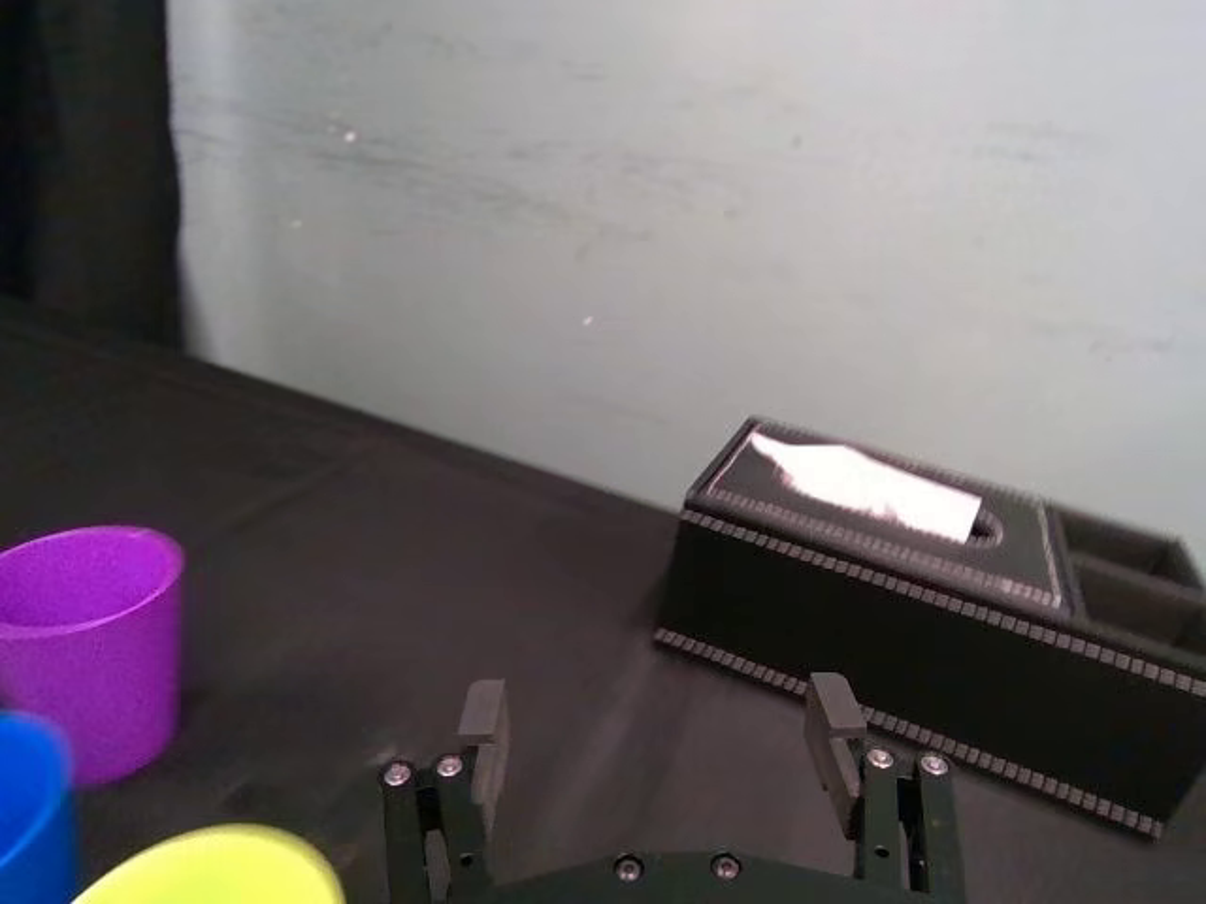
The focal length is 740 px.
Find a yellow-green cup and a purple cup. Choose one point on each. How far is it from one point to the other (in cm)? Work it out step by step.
Yellow-green cup: pixel (223, 865), depth ~ 18.0 cm
Purple cup: pixel (89, 594), depth ~ 29.4 cm
Difference in the image plane ~ 12.3 cm
Depth difference = 29.4 - 18.0 = 11.4 cm
Total distance = sqrt(difference in the image plane**2 + depth difference**2) = sqrt(12.3**2 + 11.4**2) = 16.8 cm
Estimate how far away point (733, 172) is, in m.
0.679
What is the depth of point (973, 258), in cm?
62.7
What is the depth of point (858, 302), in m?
0.677
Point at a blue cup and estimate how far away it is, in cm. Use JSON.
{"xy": [34, 763], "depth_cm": 20.8}
